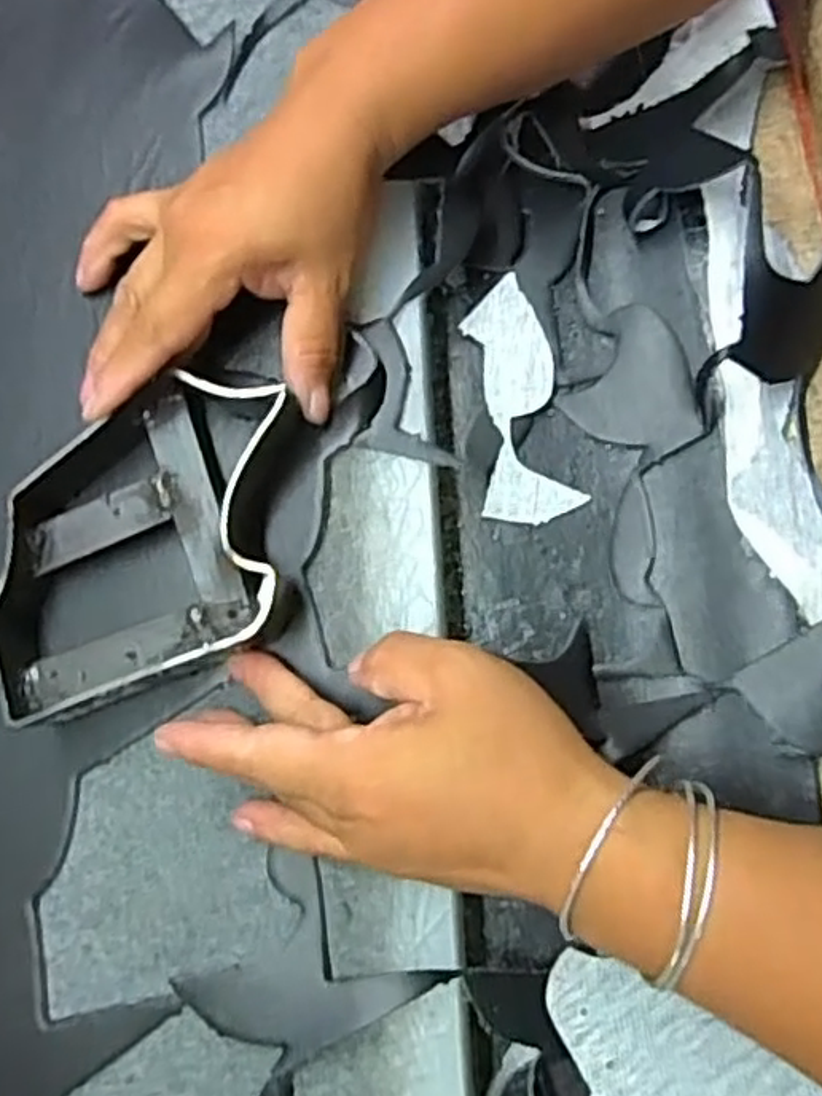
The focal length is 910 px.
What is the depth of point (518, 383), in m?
0.414
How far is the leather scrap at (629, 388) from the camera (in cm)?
40.6
